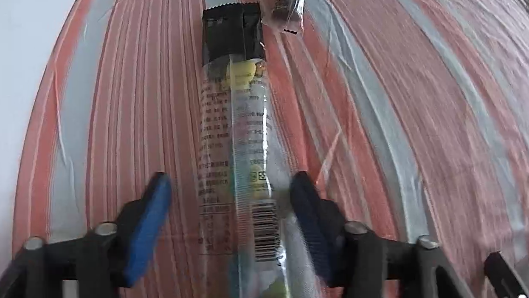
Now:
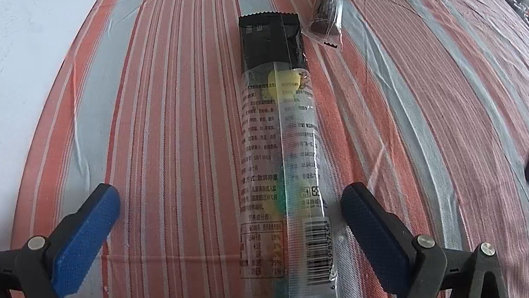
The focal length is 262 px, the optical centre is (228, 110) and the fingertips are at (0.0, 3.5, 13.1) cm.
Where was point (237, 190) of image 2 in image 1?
[197, 176]
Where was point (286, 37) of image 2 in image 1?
[244, 28]
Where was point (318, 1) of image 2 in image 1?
out of view
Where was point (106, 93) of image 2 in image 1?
[84, 94]
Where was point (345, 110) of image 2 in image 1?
[302, 95]
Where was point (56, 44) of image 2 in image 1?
[38, 53]
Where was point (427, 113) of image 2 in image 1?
[392, 94]
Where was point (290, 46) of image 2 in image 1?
[246, 37]
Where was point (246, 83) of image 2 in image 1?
[204, 76]
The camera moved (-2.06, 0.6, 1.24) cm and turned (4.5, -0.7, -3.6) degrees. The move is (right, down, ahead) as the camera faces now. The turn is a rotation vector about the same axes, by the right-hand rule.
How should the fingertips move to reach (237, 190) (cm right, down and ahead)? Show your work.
In image 1: (197, 176)
Lens distortion: small
Without the rotation = (197, 176) rotated by (-4.5, 0.7, 3.6) degrees = (195, 196)
Parallax in x = 195 - 237 = -42 px
Pixels from centre = 195 - 228 = -33 px
Depth = (focal length × move right - pixels from centre × move ahead) / parallax = (262 × (-2.06) - (-33) × 1.24) / (-42) = (-539.72 - (-40.92)) / (-42) = -498.8 / (-42) = 11.9 cm
Right of the camera = (x - centre x) × depth / focal length = (237 - 228) × 11.9 / 262 = 0.4 cm
Down from the camera = (y - centre y) × depth / focal length = (190 - 110) × 11.9 / 262 = 3.6 cm
From the fingertips = (right, down, depth) - fingertips = (0.4, 3.6, 11.9) - (0.0, 3.5, 13.1) = (0.4, 0.1, -1.2) cm
Would the fingertips close on that exact spot? yes
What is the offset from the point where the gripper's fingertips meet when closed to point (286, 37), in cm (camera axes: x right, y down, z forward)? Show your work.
In image 1: (244, 28)
Lens distortion: small
Without the rotation = (244, 28) rotated by (-4.5, 0.7, 3.6) degrees = (251, 51)
Parallax in x = 251 - 286 = -35 px
Pixels from centre = 251 - 228 = 23 px
Depth = (focal length × move right - pixels from centre × move ahead) / parallax = (262 × (-2.06) - 23 × 1.24) / (-35) = (-539.72 - 28.52) / (-35) = -568.24 / (-35) = 16.2 cm
Right of the camera ≈ 3.7 cm
Down from the camera ≈ -4.8 cm
From the fingertips = (right, down, depth) - fingertips = (3.7, -4.8, 16.2) - (0.0, 3.5, 13.1) = (3.7, -8.3, 3.1) cm
Would the fingertips close on that exact spot? no
